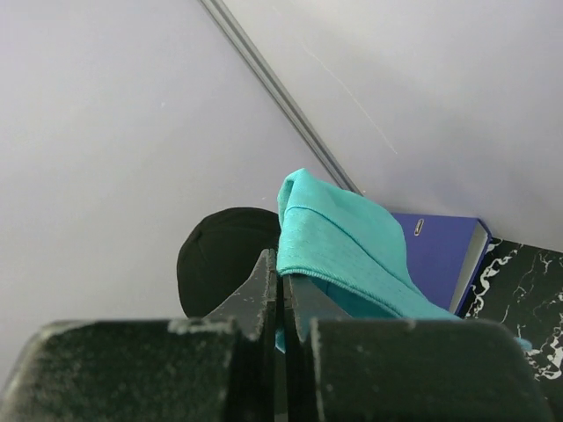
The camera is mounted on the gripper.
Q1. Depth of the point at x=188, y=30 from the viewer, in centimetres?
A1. approximately 69.8 centimetres

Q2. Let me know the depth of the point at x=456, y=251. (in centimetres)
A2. approximately 65.3 centimetres

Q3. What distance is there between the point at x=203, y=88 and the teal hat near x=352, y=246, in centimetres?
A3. approximately 68.2 centimetres

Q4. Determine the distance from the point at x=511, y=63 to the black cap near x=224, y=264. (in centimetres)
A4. approximately 40.8 centimetres

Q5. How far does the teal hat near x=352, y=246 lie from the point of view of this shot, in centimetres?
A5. approximately 14.3 centimetres

